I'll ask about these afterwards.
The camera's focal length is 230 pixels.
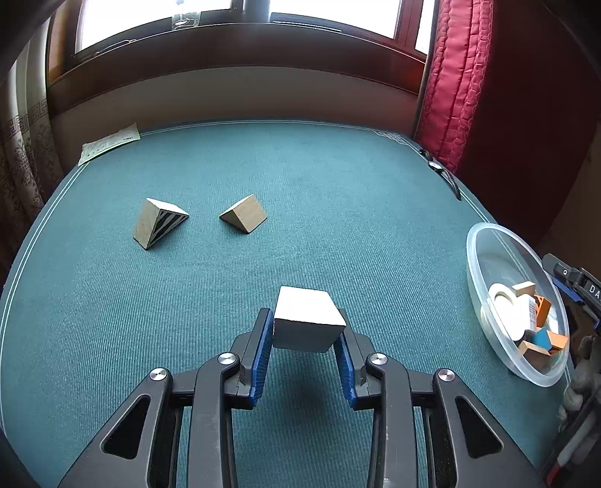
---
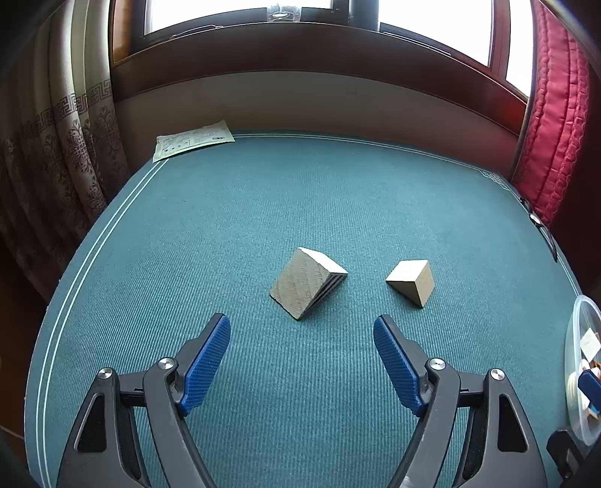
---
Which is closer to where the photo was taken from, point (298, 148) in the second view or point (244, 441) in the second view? Point (244, 441) in the second view
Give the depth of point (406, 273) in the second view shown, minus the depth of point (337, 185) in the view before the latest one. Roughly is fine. -0.11 metres
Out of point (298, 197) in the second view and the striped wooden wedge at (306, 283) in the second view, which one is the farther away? Point (298, 197) in the second view
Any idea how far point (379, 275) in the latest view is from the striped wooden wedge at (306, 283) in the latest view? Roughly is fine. 0.07 metres
